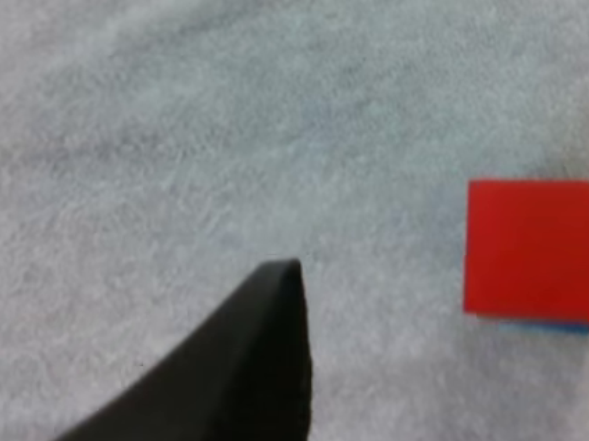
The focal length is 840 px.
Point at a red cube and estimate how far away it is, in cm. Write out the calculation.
Position in the image: (534, 250)
Edges: (530, 321), (535, 179)
Apparent size = √((535 − 530)² + (321 − 179)²) = 142 px
Actual size ≈ 4.1 cm
Distance from the camera = focal length × actual size ÷ apparent size = 840 × 4.1 ÷ 142 = 24.3 cm
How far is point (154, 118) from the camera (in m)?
0.35
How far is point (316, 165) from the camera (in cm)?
33.9
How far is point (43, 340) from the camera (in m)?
0.34
